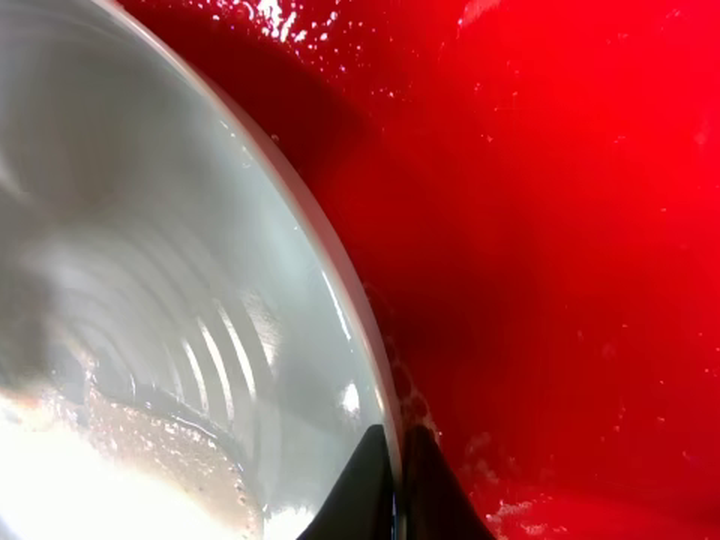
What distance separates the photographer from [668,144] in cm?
6.4

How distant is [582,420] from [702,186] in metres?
0.043

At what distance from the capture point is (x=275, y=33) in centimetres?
8.5

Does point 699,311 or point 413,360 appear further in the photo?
point 413,360

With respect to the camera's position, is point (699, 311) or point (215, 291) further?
point (215, 291)

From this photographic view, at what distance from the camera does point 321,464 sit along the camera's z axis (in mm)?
104

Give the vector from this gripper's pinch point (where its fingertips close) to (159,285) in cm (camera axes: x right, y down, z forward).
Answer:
(-5.0, -3.1, 1.3)

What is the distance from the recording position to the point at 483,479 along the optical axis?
9.3 centimetres

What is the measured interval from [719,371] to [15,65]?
0.472ft

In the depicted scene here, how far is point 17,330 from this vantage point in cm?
13.0

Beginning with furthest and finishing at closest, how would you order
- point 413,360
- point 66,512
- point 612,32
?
point 66,512
point 413,360
point 612,32

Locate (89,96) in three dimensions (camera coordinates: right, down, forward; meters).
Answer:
(-0.054, -0.035, 0.101)

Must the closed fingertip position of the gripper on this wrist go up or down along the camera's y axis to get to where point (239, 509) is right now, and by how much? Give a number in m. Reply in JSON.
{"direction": "down", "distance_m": 0.022}

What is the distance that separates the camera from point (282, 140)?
90mm

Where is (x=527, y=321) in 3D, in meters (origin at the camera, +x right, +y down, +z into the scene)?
(0.028, 0.009, 0.080)

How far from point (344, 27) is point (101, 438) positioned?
117mm

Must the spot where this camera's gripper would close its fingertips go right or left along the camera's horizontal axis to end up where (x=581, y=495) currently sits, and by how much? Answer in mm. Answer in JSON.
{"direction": "right", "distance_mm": 33}

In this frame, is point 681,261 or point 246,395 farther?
point 246,395

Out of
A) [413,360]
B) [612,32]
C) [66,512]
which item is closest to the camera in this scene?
[612,32]

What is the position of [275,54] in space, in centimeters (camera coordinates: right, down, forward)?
(-1.5, -3.8, 8.6)

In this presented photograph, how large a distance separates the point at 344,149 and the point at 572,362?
53mm

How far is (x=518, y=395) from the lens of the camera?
8.5 cm

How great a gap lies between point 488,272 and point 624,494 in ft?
0.152

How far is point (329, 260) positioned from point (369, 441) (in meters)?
0.033

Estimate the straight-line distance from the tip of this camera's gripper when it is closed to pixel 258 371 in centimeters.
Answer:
3.3

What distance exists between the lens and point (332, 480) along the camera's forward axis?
0.341 feet

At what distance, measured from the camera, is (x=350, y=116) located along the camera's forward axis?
0.083 m
